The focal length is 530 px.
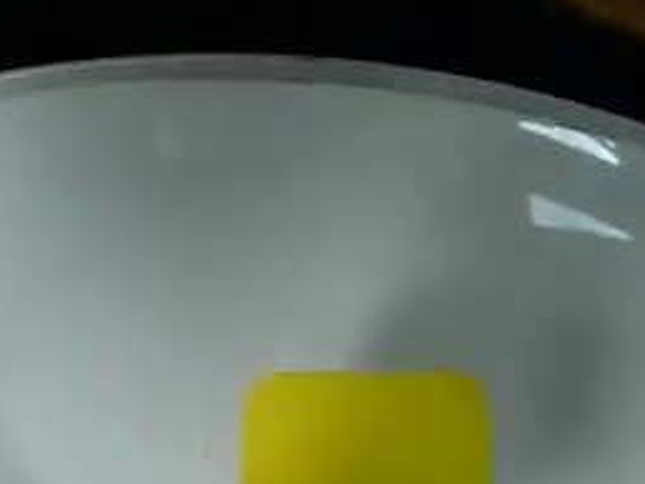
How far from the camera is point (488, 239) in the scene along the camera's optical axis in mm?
219

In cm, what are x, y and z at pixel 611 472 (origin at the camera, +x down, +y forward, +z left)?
(9.5, 19.1, -12.8)

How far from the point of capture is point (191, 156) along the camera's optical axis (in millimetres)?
218

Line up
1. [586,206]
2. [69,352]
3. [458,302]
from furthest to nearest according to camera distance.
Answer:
[586,206] > [458,302] > [69,352]

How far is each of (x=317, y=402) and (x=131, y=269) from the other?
5.29 inches

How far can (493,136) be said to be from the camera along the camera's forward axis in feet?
0.774

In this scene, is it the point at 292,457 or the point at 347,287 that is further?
the point at 347,287

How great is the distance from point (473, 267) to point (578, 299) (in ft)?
0.172

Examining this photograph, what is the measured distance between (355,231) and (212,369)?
0.078m

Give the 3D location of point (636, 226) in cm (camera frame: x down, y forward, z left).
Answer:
(-1.6, 23.2, -15.3)

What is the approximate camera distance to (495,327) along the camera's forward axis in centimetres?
20.7

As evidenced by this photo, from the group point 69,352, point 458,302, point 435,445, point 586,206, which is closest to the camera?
point 435,445

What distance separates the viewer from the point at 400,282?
209 millimetres

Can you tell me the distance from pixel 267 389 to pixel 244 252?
118 mm

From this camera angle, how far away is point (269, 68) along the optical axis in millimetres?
235

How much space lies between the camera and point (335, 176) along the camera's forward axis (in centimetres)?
22.1

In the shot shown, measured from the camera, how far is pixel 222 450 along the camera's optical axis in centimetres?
18.2

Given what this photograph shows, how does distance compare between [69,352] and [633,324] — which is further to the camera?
[633,324]

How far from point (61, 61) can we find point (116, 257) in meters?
0.115

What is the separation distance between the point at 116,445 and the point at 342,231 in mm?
121

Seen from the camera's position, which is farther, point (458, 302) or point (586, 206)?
point (586, 206)

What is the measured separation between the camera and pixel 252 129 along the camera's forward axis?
0.225m

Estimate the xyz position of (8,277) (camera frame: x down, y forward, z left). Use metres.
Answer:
(0.006, 0.196, 0.131)
